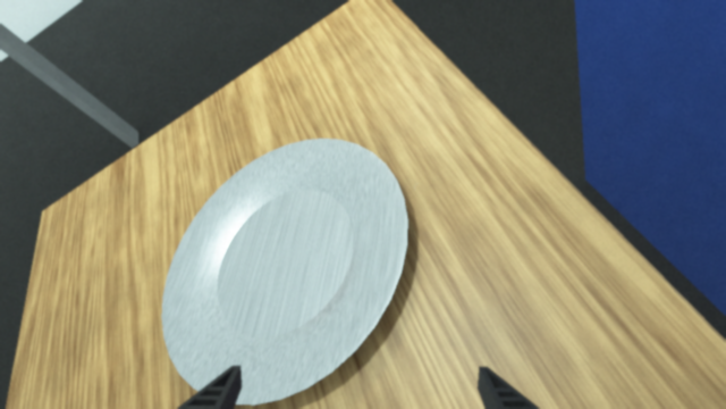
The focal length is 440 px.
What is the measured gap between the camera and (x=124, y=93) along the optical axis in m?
2.57

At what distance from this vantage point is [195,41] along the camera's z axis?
252.4 cm

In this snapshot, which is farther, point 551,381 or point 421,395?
point 421,395

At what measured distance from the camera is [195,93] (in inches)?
86.71

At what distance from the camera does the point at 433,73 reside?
1.428ft

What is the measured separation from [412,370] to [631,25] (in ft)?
1.96

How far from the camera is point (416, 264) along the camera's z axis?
1.096ft

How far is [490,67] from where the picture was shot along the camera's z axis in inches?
56.88

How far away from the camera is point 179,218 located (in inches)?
19.18

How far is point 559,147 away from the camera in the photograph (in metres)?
1.19

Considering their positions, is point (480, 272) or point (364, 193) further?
point (364, 193)

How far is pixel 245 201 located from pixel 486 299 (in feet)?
0.84

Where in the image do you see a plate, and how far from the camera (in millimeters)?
(286,268), 380 millimeters

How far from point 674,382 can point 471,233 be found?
0.15 metres

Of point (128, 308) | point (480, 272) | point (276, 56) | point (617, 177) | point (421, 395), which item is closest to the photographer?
point (421, 395)

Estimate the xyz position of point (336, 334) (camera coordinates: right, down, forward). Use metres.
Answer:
(-0.019, 0.094, 0.318)

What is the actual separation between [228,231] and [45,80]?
6.277 feet

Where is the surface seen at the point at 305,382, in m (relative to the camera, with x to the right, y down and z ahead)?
(-0.040, 0.123, 0.305)
